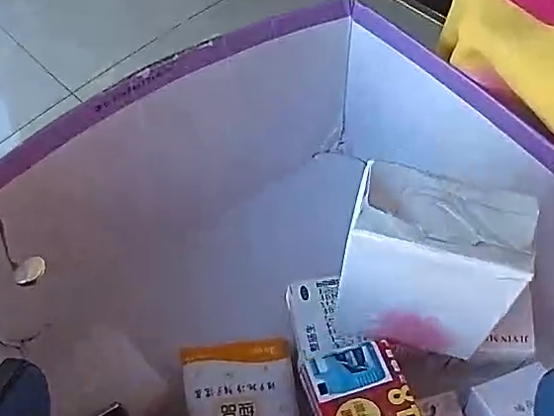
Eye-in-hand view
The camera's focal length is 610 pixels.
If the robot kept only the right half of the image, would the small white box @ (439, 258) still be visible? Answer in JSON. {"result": "yes"}
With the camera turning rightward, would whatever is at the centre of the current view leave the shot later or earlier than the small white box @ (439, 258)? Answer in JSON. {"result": "earlier"}
